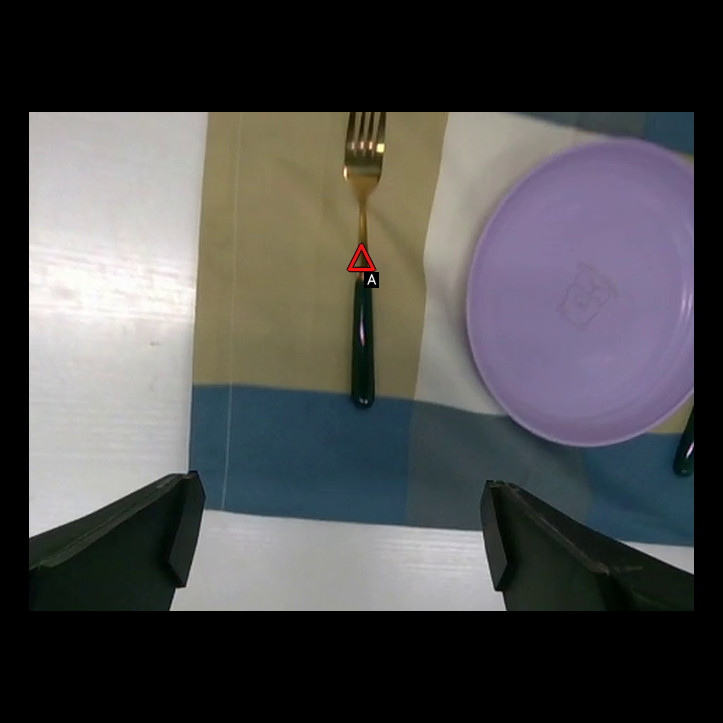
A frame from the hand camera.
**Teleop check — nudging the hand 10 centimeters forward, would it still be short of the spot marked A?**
yes

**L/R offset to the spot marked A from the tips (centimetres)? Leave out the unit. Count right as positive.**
0.4

